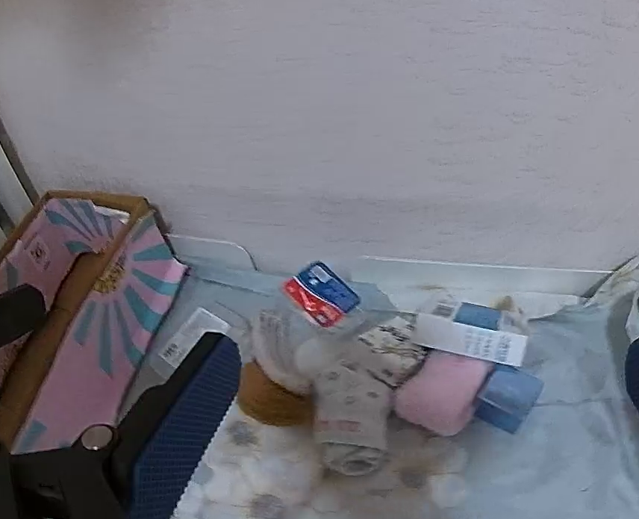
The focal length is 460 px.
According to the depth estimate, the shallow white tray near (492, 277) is 353 millimeters from the camera.
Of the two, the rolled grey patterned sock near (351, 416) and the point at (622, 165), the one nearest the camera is the point at (622, 165).
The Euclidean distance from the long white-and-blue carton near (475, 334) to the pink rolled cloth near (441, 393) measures 50 millimeters.
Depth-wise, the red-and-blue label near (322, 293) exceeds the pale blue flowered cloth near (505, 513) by 133 millimeters.
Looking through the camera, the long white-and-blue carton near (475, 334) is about 315 millimeters away.
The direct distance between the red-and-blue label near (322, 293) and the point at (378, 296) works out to 48 millimeters.
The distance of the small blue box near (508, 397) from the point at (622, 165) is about 179 millimeters.
